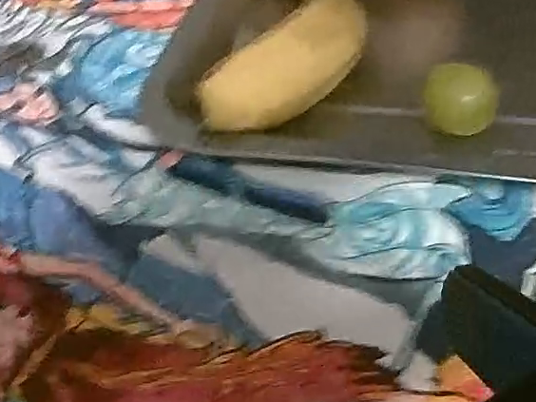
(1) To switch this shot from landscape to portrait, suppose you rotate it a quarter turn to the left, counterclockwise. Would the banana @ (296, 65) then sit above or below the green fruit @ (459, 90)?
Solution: below
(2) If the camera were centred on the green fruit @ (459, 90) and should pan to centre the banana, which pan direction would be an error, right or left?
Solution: right
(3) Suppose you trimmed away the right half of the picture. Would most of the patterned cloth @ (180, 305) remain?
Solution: yes
